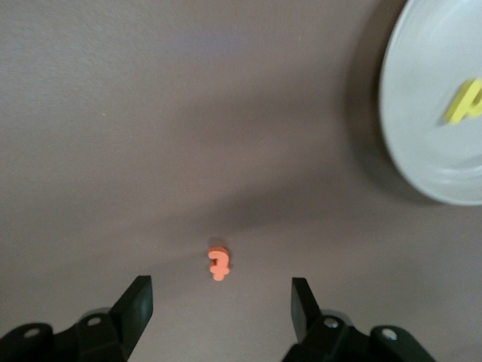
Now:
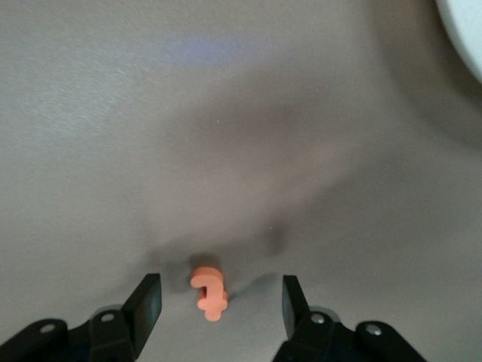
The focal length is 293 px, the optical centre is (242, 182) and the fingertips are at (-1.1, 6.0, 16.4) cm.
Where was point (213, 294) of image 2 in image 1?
[221, 263]
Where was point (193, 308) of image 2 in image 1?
[205, 271]
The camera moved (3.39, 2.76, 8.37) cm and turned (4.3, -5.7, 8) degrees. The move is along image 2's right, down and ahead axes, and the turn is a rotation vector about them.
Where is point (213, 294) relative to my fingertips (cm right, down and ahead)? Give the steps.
Same point in image 1: (221, 263)
Lens distortion: small
Corrected for the turn = (221, 263) rotated by (-4.3, 5.7, -8) degrees = (263, 287)
Disparity in x = 263 - 213 = 50 px
Pixels from centre = 263 - 242 = 21 px
Depth = (focal length · move right - pixels from centre · move ahead) / disparity = (293 · 3.39 - 21 · 8.37) / 50 = (993.27 - 175.77) / 50 = 817.5 / 50 = 16.4 cm
Right of the camera = (x - centre x) · depth / focal length = (213 - 242) · 16.4 / 293 = -1.6 cm
Down from the camera = (y - centre y) · depth / focal length = (294 - 182) · 16.4 / 293 = 6.3 cm
Offset = (right, down, depth) - fingertips = (-1.6, 6.3, 16.4) - (-1.1, 6.0, 16.4) = (-0.5, 0.3, 0.0) cm
Between the fingers? yes
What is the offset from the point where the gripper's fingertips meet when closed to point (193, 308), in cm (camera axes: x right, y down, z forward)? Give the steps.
Same point in image 1: (205, 271)
Lens distortion: small
Corrected for the turn = (205, 271) rotated by (-4.3, 5.7, -8) degrees = (248, 297)
Disparity in x = 248 - 193 = 55 px
Pixels from centre = 248 - 242 = 6 px
Depth = (focal length · move right - pixels from centre · move ahead) / disparity = (293 · 3.39 - 6 · 8.37) / 55 = (993.27 - 50.22) / 55 = 943.05 / 55 = 17.1 cm
Right of the camera ≈ -2.9 cm
Down from the camera ≈ 7.5 cm
Offset = (right, down, depth) - fingertips = (-2.9, 7.5, 17.1) - (-1.1, 6.0, 16.4) = (-1.8, 1.5, 0.7) cm
Between the fingers? maybe
